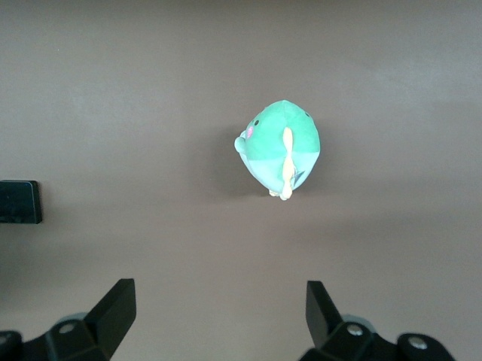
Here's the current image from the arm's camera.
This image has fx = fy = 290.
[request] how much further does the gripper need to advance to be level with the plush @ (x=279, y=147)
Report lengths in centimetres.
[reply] About 21.6 cm.
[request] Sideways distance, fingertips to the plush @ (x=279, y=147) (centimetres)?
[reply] Right: 5.8 cm.
